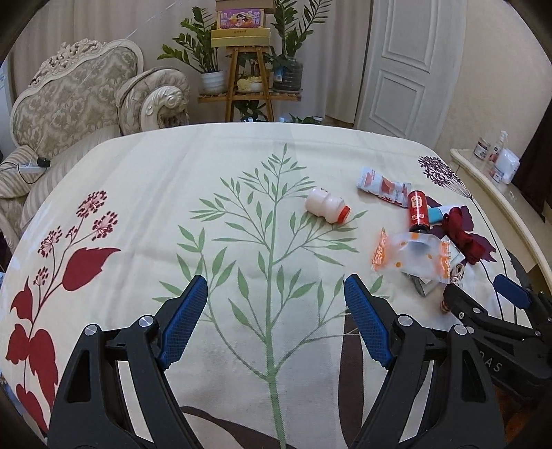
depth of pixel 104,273 14.3cm.
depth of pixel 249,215 20.0cm.
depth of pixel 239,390 10.0cm.
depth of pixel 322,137 32.4cm.
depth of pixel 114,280 14.0cm.
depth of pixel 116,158 28.3cm.
